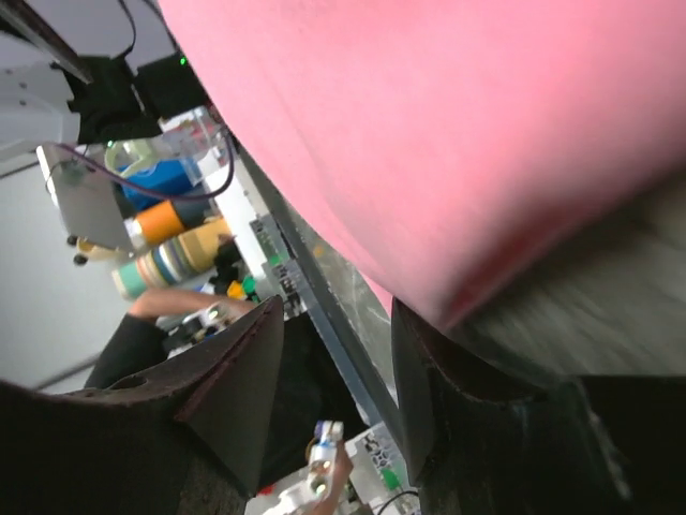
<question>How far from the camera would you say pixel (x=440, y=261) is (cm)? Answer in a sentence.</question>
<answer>Measured from the camera, pixel (x=440, y=261) is 10.3 centimeters away.</answer>
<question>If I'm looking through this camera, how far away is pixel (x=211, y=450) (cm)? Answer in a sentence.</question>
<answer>The camera is separated from pixel (x=211, y=450) by 7.7 centimeters.</answer>
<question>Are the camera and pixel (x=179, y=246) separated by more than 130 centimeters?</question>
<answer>yes</answer>
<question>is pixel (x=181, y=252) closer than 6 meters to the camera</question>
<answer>yes</answer>
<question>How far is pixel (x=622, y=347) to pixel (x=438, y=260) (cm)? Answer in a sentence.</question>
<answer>Measured point to point, pixel (x=622, y=347) and pixel (x=438, y=260) are 4.6 centimeters apart.</answer>
